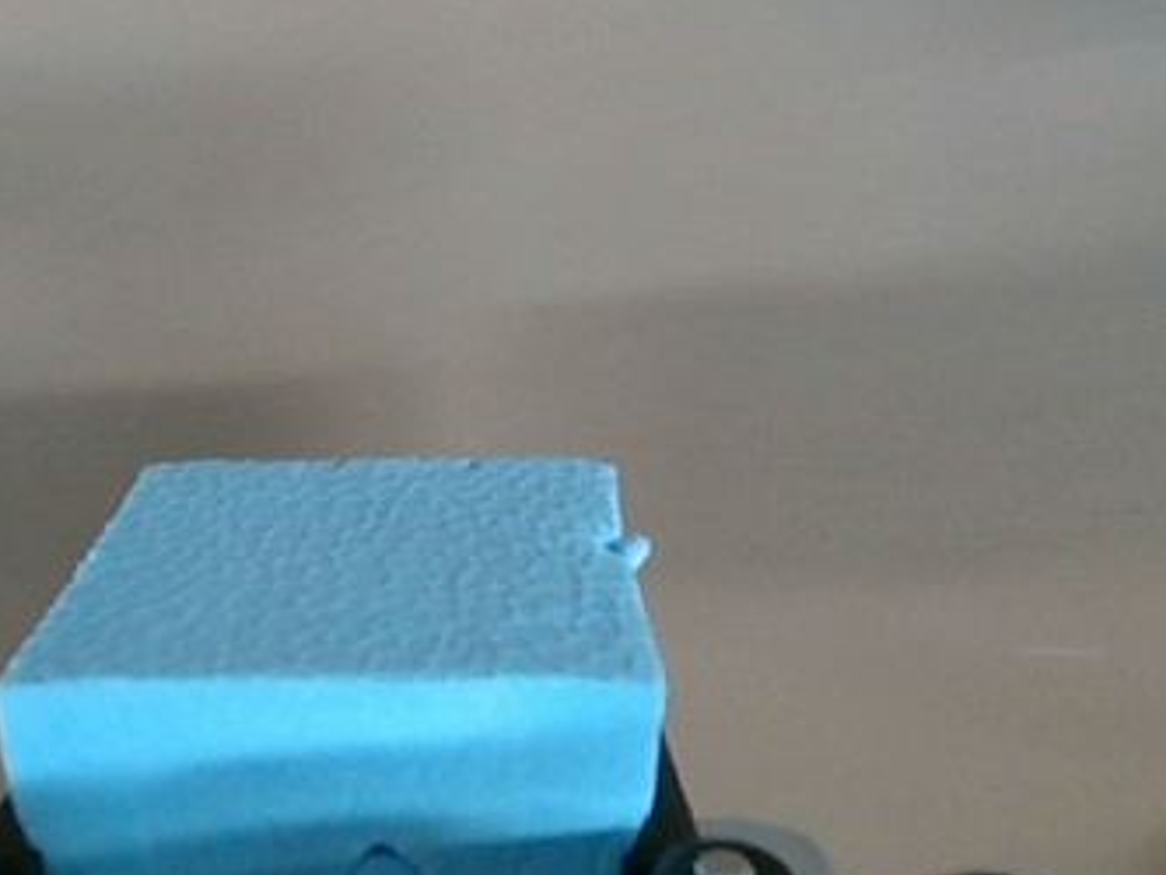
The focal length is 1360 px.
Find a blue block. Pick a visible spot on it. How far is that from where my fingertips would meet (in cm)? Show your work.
Where the fingertips would meet: pixel (360, 747), depth ≈ 16.4 cm
Blue block: pixel (327, 719), depth ≈ 11.2 cm
Forward = object depth − fingertip depth = 11.2 − 16.4 = -5.2 cm
Right of the fingertips ≈ 0.1 cm
Down from the fingertips ≈ -2.1 cm
Straight-line distance = √(forward² + right² + down²) = √((-5.2)² + 0.1² + (-2.1)²) = 5.6 cm
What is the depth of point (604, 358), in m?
0.26
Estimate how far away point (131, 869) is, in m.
0.12
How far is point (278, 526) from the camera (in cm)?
13.9
